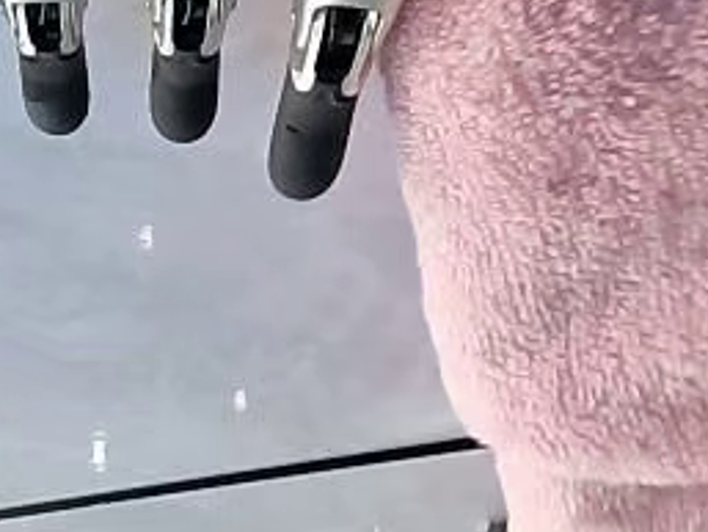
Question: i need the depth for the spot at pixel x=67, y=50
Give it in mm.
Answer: Approximately 159mm.

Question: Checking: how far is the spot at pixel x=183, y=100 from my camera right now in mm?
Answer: It's 170mm away.

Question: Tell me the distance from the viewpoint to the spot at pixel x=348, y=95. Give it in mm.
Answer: That's 147mm.

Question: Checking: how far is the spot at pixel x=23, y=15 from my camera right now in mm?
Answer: It's about 149mm away.

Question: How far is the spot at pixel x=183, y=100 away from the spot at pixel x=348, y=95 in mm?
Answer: It comes to 39mm.

